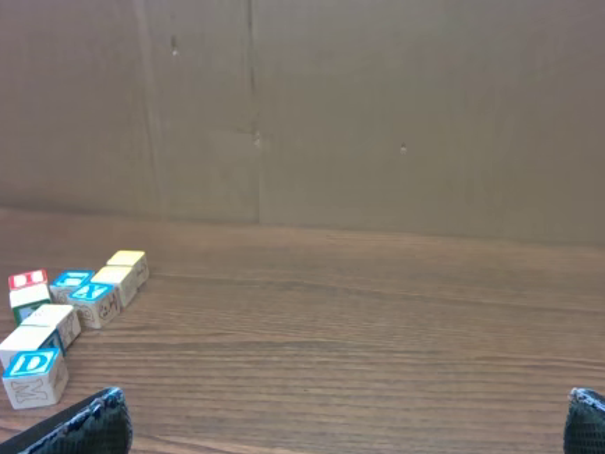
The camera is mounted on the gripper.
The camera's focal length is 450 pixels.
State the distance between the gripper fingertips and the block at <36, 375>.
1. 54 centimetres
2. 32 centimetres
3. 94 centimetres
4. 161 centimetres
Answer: 2
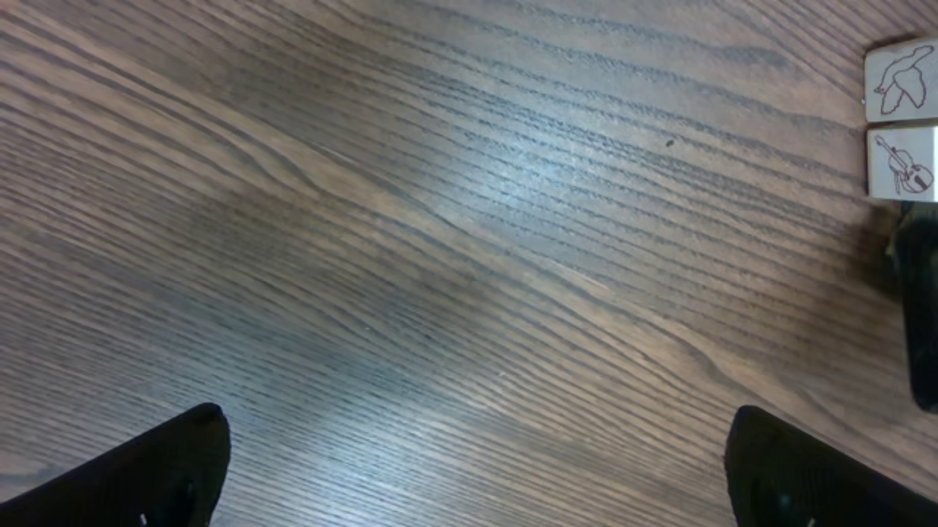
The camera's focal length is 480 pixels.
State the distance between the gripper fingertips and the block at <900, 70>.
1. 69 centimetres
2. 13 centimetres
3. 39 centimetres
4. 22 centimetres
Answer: 4
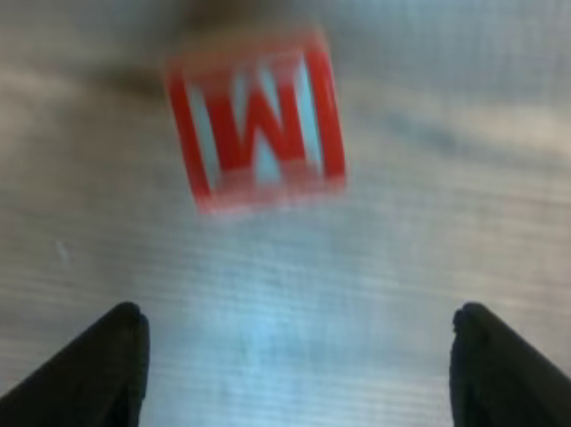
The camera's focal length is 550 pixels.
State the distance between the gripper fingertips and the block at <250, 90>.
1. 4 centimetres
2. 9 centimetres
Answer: 1
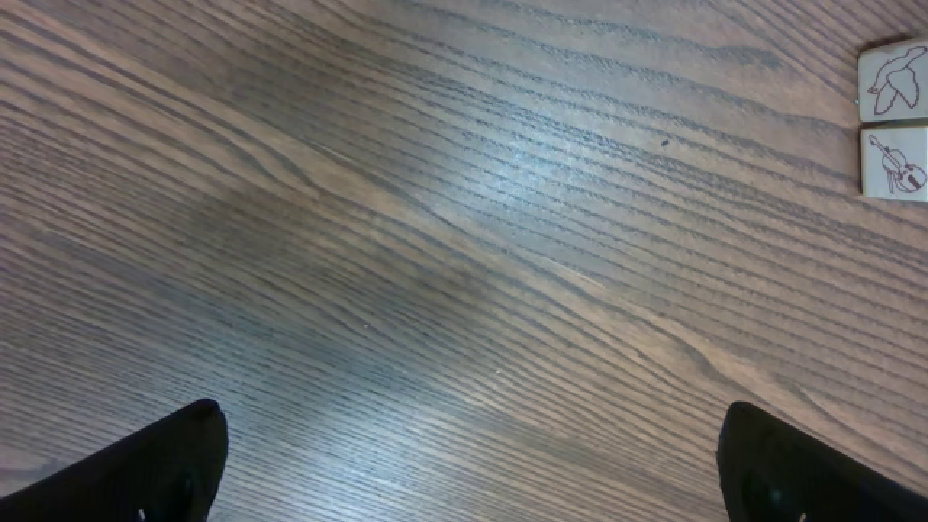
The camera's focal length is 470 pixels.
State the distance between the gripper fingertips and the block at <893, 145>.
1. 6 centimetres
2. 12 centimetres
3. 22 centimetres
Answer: 3
